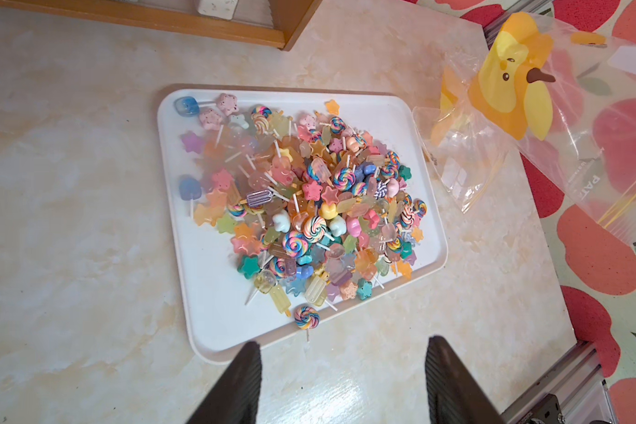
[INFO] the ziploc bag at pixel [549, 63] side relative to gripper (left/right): right
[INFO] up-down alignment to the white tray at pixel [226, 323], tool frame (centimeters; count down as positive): 17.6
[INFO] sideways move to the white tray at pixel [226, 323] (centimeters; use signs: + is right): -11.4
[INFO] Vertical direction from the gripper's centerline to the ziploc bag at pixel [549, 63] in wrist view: up
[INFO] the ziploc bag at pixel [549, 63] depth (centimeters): 28.7
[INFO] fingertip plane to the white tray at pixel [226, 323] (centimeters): 15.6
